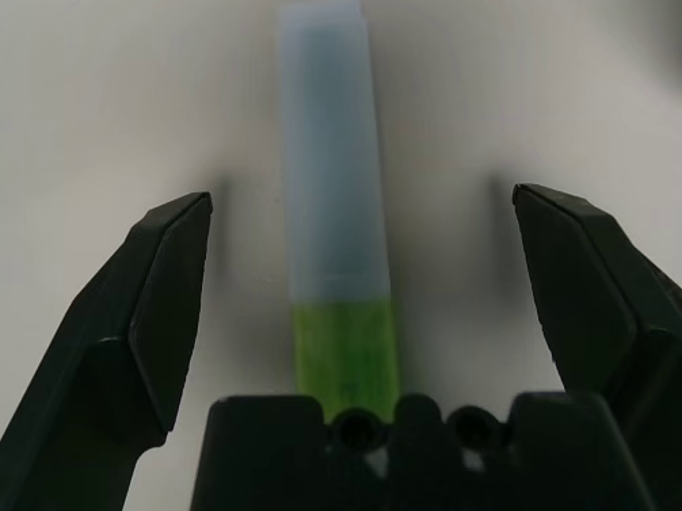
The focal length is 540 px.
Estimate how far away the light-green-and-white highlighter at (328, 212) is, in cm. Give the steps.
Real size ≈ 2.5 cm
Endpoints: (286, 215), (382, 209)
Size in pixels = √((382 − 286)² + (215 − 209)²) = 96 px
Distance from the camera = focal length × real size ÷ size in pixels = 540 × 2.5 ÷ 96 = 14.1 cm
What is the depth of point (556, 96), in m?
0.136
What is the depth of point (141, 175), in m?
0.147
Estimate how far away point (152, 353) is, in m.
0.085
